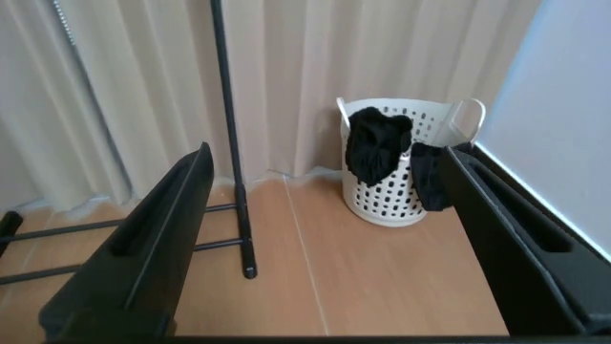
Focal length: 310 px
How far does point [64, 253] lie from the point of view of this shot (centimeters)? 94.3 centimeters, roughly.
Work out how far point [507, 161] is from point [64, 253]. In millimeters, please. roughly 1560 millimeters
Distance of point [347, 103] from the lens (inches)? Somewhere near 40.8 inches.
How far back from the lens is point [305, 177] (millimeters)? The camera is 1258 millimeters from point [305, 177].
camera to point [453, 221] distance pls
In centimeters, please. 110.2 centimeters or so.
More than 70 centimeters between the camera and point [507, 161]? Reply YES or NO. YES.
